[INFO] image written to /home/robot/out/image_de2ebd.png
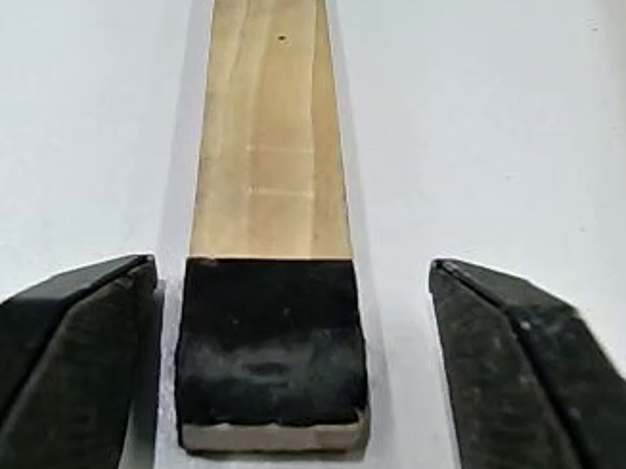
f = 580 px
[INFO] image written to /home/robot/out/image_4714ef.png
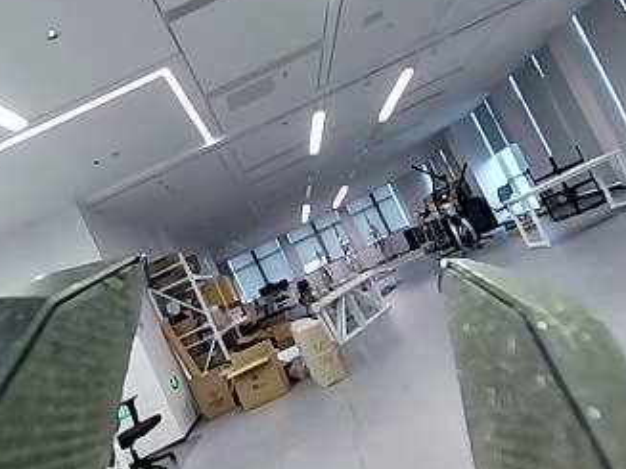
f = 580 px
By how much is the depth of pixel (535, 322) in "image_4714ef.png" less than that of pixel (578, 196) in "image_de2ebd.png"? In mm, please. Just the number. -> 56
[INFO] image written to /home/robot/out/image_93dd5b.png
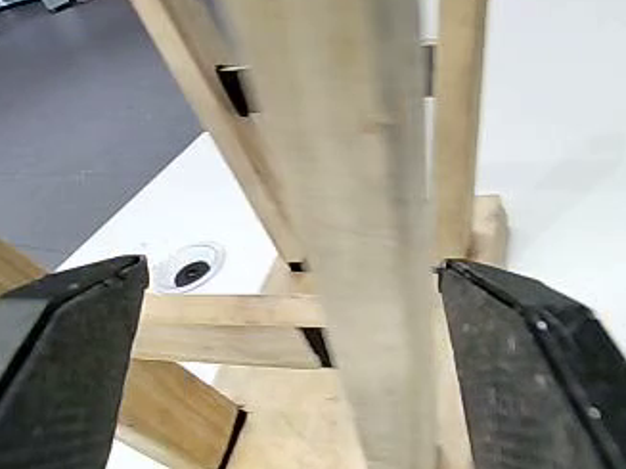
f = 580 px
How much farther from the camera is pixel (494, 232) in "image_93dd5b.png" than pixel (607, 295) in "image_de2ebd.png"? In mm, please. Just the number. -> 214
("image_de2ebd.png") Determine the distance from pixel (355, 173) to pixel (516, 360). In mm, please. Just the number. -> 63
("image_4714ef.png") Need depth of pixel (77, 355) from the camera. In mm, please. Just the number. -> 76
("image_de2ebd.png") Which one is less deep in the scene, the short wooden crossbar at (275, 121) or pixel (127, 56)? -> short wooden crossbar at (275, 121)
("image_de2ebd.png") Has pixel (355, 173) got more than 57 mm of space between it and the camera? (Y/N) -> Y.
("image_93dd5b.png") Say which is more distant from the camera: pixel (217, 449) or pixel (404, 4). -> pixel (217, 449)
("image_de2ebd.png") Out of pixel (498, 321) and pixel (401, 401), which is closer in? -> pixel (498, 321)
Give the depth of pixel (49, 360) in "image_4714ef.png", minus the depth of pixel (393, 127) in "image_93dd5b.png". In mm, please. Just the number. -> -25
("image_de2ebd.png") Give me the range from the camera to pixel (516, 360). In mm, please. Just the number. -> 68
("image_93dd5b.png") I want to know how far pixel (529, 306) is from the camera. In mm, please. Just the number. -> 72
